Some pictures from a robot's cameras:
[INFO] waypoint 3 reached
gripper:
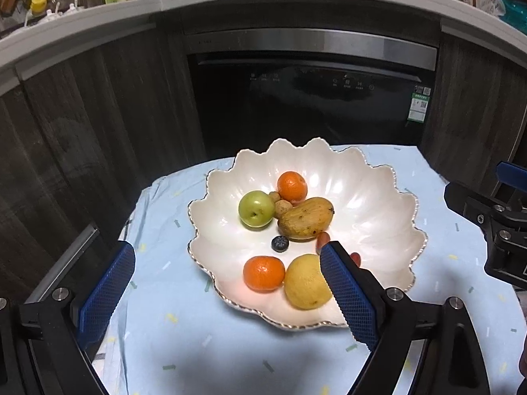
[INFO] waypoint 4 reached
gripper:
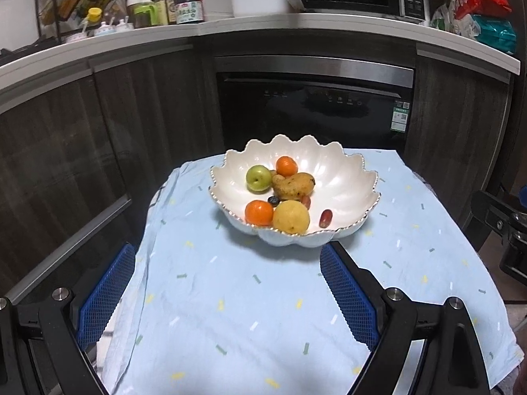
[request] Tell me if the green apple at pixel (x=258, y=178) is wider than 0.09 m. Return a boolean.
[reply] False
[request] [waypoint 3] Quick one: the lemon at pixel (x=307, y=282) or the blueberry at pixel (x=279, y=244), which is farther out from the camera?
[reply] The blueberry
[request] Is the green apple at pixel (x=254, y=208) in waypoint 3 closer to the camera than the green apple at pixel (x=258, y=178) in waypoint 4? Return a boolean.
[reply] True
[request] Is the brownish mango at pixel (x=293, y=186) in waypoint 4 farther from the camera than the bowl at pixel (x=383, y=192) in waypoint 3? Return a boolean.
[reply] True
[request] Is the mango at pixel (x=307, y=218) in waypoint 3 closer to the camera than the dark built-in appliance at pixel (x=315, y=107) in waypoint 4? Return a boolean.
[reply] True
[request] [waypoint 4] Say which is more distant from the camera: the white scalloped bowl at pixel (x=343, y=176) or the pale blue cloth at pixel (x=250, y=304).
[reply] The white scalloped bowl
